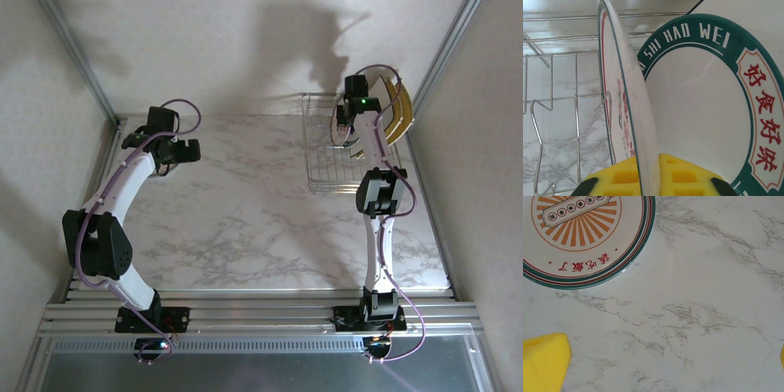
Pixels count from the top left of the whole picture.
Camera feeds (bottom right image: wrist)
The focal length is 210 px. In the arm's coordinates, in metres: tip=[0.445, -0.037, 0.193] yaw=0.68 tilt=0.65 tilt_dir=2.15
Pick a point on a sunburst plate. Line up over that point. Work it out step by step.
Sunburst plate: at (573, 217)
Where the gripper would land: (666, 321)
Gap right in the image ≈ -0.119 m
Gap up in the image ≈ 0.128 m
Image right, in the arm's axes = (cos(yaw), sin(yaw)) = (cos(0.68), sin(0.68)) = (0.778, 0.629)
Image up, in the arm's axes = (-sin(yaw), cos(yaw)) = (-0.629, 0.778)
Move = gap right × image right + gap up × image up = -0.119 × (0.778, 0.629) + 0.128 × (-0.629, 0.778) = (-0.173, 0.025) m
New position = tip + move = (0.445, -0.037) + (-0.173, 0.025) = (0.272, -0.012) m
Distance to move = √((-0.173)² + 0.025²) = 0.175 m
Lined up before the move (within 0.02 m)? 0.175 ≥ 0.02, so no
